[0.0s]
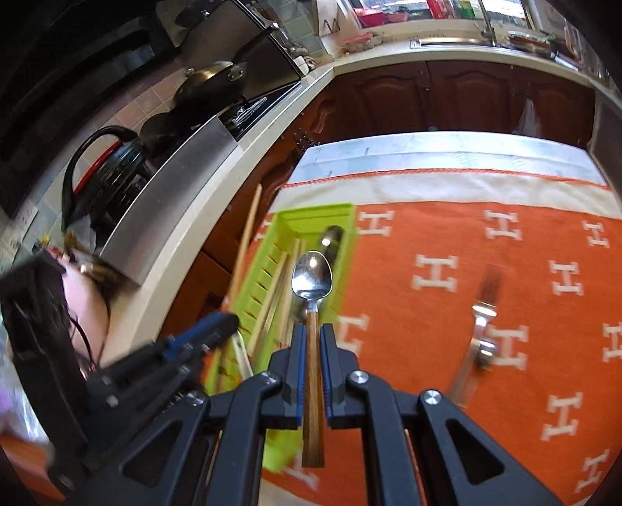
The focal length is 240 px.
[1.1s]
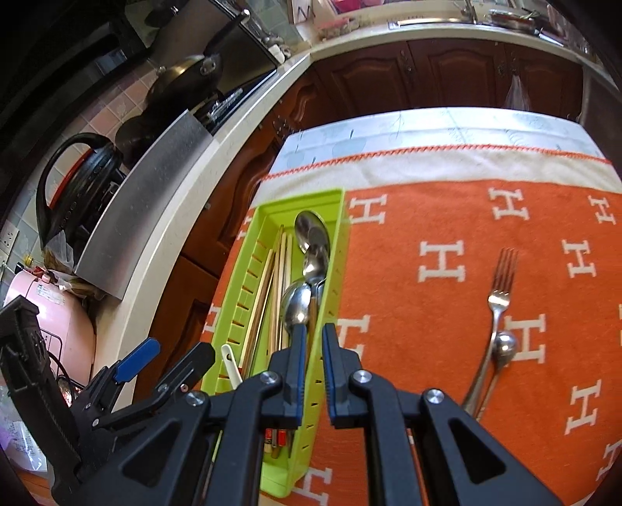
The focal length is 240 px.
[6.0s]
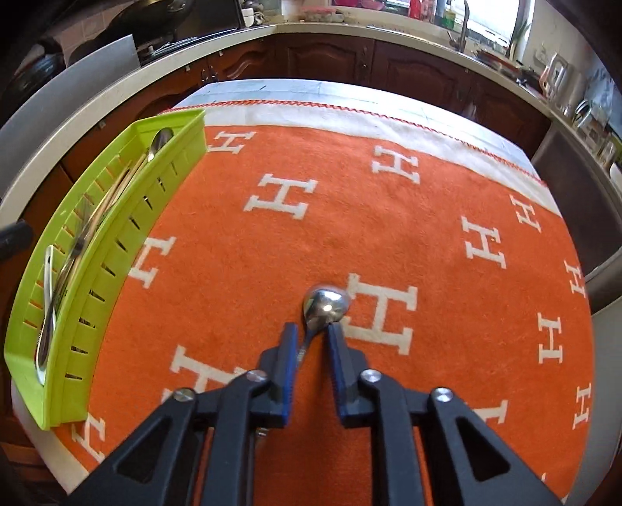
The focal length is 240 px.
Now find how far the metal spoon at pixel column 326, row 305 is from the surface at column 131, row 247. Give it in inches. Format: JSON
{"estimate_in": 5.9}

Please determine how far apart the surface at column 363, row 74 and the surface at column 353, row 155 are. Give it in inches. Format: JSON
{"estimate_in": 28.8}

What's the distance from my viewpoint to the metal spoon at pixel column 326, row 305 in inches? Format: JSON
{"estimate_in": 5.0}

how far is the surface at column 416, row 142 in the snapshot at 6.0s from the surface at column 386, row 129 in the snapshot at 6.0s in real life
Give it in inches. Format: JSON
{"estimate_in": 1.5}

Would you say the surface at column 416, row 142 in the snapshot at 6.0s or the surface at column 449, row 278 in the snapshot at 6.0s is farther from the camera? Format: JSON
{"estimate": "surface at column 416, row 142 in the snapshot at 6.0s"}

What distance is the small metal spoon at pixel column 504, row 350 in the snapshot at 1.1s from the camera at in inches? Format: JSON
{"estimate_in": 5.5}

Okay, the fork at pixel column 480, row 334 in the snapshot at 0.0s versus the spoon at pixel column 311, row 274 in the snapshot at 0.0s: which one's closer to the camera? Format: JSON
{"estimate": "spoon"}

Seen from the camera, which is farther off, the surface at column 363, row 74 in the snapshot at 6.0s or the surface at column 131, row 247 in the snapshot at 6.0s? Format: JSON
{"estimate": "surface at column 363, row 74 in the snapshot at 6.0s"}

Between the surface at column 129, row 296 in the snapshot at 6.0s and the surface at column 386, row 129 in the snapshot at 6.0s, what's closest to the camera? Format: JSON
{"estimate": "surface at column 129, row 296 in the snapshot at 6.0s"}

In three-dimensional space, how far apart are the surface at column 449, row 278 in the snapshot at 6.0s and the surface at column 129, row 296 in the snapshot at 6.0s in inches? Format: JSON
{"estimate_in": 9.1}

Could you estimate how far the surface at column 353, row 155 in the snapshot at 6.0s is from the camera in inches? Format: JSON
{"estimate_in": 8.1}

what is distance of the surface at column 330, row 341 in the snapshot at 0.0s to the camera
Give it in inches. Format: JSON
{"estimate_in": 4.1}

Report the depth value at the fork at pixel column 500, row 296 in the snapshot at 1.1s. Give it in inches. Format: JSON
{"estimate_in": 6.4}

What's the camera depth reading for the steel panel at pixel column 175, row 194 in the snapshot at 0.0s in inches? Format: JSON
{"estimate_in": 13.7}

